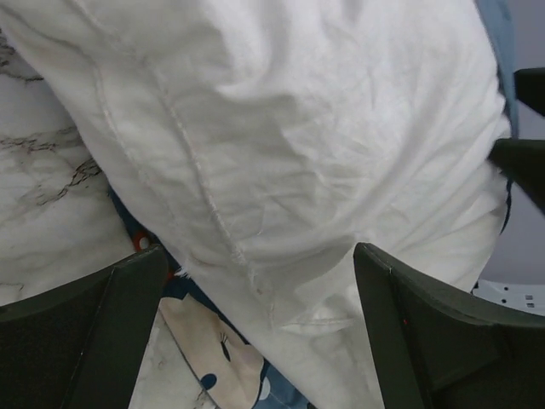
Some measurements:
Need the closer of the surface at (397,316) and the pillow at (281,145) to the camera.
The surface at (397,316)

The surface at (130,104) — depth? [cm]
Around 12.3 centimeters

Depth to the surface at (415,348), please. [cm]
Around 8.6 centimeters

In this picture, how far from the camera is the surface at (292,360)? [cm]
Around 25.3 centimeters

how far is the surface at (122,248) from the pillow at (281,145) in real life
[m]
Around 0.183 meters

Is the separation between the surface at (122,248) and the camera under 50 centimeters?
Yes

